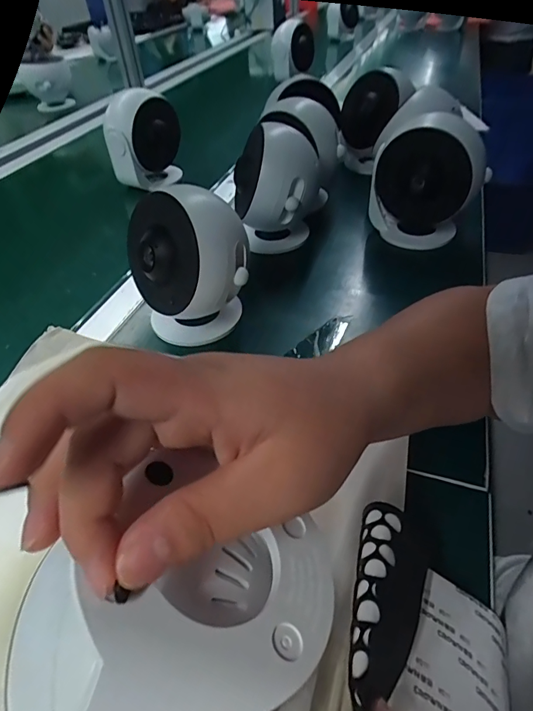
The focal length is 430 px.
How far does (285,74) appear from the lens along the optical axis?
1.169 meters

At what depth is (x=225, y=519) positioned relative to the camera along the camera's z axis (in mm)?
127

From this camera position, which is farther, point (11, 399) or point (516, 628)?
point (11, 399)

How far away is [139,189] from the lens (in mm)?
686

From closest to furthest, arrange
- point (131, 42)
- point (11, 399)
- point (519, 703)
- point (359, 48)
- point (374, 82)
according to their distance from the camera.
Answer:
point (519, 703)
point (11, 399)
point (374, 82)
point (131, 42)
point (359, 48)

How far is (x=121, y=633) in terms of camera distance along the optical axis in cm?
12.2

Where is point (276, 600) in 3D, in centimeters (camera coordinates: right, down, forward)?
(0.4, 8.4, 14.8)

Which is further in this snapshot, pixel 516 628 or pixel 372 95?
pixel 372 95

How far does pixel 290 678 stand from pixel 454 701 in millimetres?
114

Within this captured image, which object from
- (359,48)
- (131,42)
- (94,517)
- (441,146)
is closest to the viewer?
(94,517)

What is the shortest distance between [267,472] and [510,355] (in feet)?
0.602

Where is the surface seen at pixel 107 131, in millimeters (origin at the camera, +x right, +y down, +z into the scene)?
(-238, -336, 647)

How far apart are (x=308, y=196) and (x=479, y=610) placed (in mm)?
426

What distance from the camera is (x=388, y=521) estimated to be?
22.0cm

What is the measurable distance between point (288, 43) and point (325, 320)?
1023 mm

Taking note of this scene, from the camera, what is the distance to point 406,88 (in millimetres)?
631

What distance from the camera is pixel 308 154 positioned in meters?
0.481

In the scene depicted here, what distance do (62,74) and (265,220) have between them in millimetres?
917

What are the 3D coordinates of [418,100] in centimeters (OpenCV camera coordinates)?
(22.5, -37.8, 63.9)

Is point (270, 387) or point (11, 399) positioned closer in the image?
point (270, 387)

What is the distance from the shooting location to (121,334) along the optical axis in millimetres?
442

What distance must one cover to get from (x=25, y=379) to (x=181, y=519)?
0.329 metres

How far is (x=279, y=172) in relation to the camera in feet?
1.519
